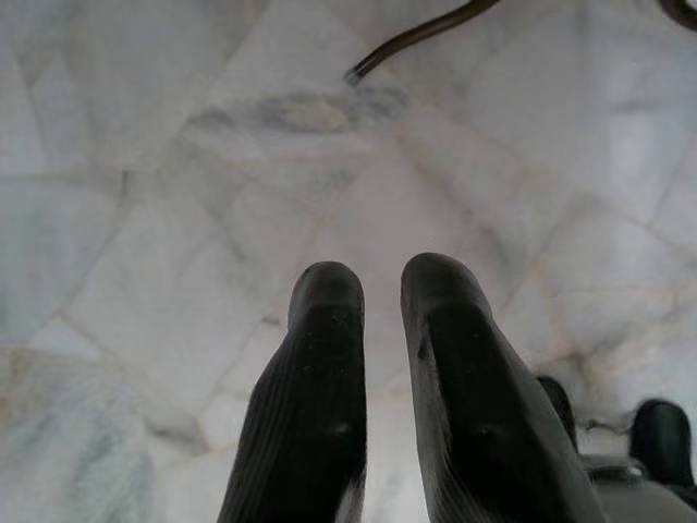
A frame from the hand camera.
Operator: Point (344, 244) vs point (23, 264): is the first one nearer the camera? Reply YES or NO.
Robot: YES.
Operator: Depth reading at point (190, 312)? (in meters) Leave out the unit.
Robot: 0.758
Operator: Is point (32, 202) out past 2 m from the camera? Reply YES or NO.
Robot: NO.
Operator: Using depth, how far is point (23, 264) from point (301, 28)? (in meters) Leave out the unit.
Robot: 0.701
Operator: For my depth test, please say which of point (138, 189) and point (509, 361) is the farther object.
Robot: point (138, 189)
